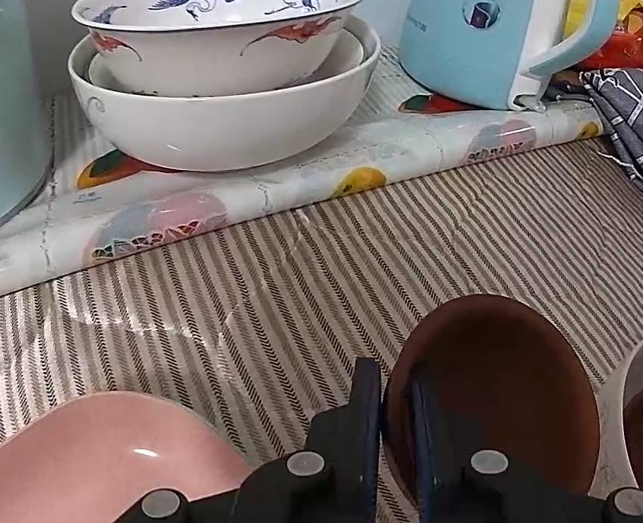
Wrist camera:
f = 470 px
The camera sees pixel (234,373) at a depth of 212 mm.
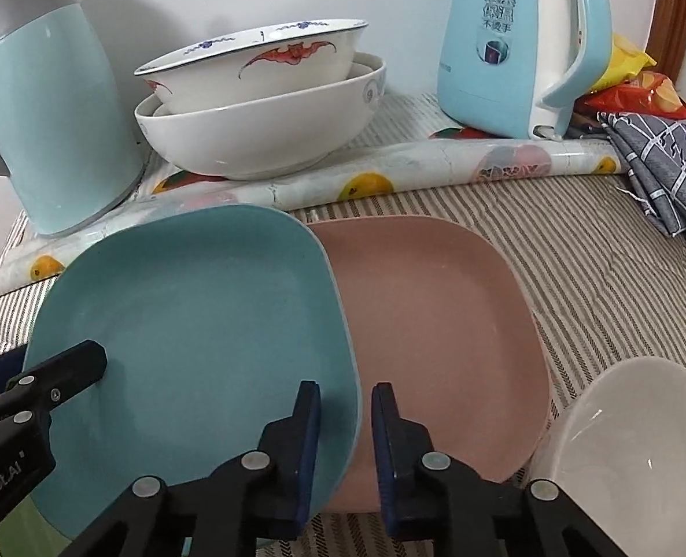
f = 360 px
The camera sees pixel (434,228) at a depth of 188 mm.
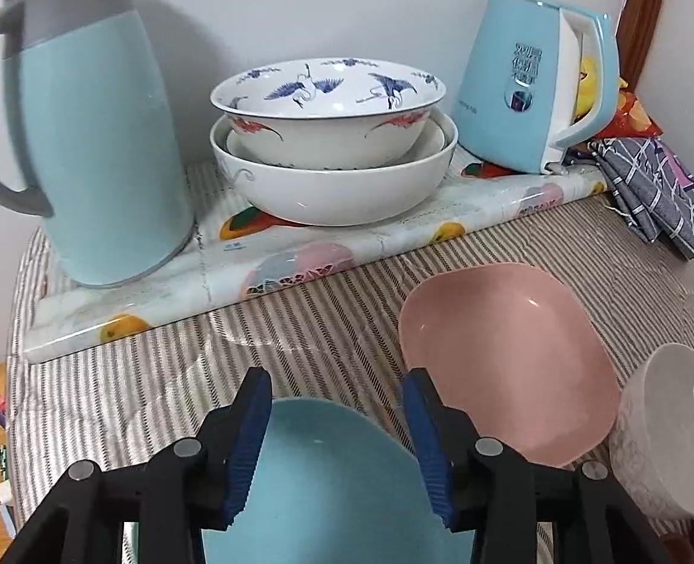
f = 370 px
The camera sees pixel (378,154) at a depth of 228 mm.
